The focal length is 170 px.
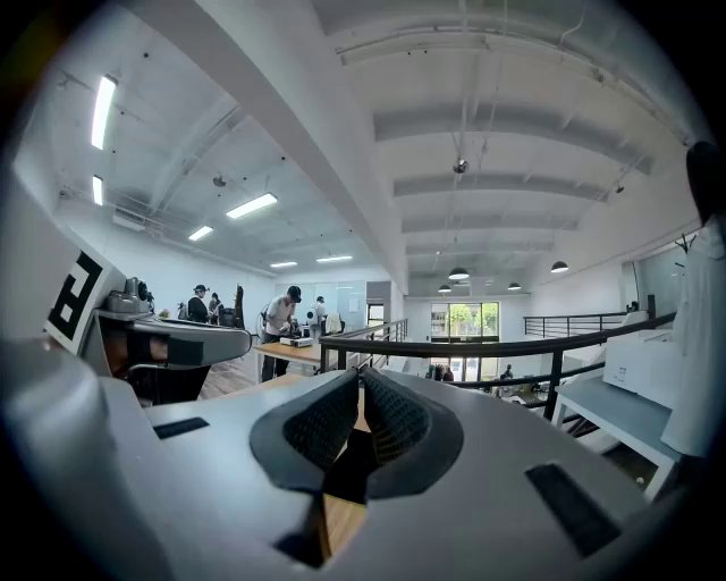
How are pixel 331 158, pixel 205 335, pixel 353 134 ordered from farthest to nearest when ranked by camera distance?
pixel 353 134, pixel 331 158, pixel 205 335

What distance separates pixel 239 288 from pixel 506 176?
20.143ft

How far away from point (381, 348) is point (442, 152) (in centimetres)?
313.8

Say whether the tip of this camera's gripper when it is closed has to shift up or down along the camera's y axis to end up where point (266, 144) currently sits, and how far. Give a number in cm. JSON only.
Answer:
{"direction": "up", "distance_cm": 233.3}

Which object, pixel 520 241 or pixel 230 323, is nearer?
pixel 230 323

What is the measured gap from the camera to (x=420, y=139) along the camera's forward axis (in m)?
2.084

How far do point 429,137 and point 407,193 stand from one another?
1220 millimetres

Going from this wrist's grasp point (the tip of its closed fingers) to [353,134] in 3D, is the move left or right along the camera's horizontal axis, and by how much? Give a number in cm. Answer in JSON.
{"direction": "left", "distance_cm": 8.5}

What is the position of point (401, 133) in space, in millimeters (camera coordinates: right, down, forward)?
(527, -2101, 1870)

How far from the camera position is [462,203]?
11.202ft

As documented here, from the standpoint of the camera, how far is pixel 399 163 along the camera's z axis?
266.4 centimetres

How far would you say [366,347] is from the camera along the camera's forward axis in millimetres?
1038

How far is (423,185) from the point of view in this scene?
121.70 inches

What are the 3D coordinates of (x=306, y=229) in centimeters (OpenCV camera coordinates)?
(-162.4, -163.0, 472.4)

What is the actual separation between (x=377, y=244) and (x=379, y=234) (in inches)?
6.37

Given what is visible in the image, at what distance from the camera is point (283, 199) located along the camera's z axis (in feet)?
11.225

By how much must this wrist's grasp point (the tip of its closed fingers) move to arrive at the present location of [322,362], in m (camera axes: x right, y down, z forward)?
(-0.278, 0.495, 1.039)

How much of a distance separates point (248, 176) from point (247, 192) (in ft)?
1.745

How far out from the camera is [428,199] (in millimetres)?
3454

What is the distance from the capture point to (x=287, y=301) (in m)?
2.411

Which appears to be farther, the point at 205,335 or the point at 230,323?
the point at 230,323

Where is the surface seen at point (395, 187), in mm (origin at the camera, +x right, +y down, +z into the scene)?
(680, -2046, 3262)

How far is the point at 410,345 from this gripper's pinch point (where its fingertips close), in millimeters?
957

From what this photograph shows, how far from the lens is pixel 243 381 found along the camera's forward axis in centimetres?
228.0

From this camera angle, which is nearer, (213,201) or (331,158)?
(331,158)

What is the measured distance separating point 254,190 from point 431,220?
14.393 feet

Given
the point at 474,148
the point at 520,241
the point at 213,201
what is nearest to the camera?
the point at 474,148
